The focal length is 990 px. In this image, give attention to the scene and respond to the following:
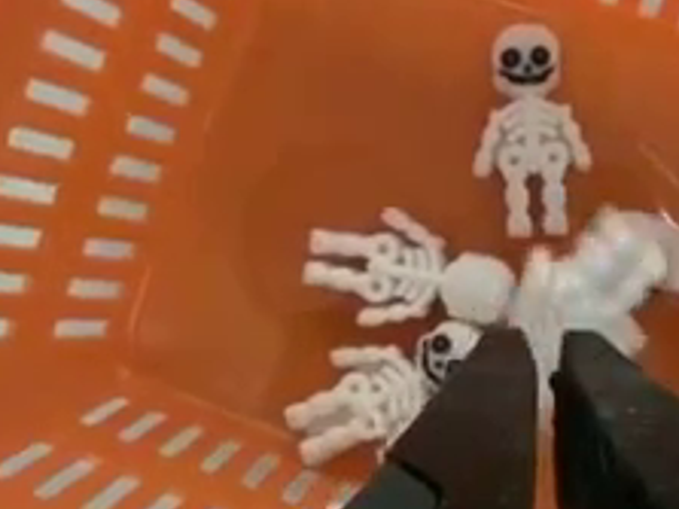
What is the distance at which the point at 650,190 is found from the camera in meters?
0.163

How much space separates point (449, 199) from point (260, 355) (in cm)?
4.3

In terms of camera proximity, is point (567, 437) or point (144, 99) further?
point (144, 99)

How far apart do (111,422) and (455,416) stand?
97 millimetres

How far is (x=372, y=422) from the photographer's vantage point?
16.4 centimetres

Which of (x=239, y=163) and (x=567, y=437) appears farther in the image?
(x=239, y=163)

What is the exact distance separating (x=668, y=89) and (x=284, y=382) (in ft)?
0.273

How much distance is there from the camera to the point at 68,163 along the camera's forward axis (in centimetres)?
15.4

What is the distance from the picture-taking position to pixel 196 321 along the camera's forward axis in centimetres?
18.0

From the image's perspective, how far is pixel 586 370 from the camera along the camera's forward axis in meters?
0.093

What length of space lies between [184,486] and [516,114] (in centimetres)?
7.8

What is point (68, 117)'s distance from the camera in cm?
15.0

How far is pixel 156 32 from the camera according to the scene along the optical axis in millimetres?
161

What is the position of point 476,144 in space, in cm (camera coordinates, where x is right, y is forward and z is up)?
(2.4, 17.0, 1.9)

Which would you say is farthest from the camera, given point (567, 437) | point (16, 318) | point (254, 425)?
point (254, 425)

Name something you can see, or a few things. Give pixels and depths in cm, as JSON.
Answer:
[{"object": "orange basket", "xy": [141, 77], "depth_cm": 16.1}]

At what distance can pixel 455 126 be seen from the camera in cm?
17.1

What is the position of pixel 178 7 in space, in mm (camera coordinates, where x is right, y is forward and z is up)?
(-26, 164, 40)
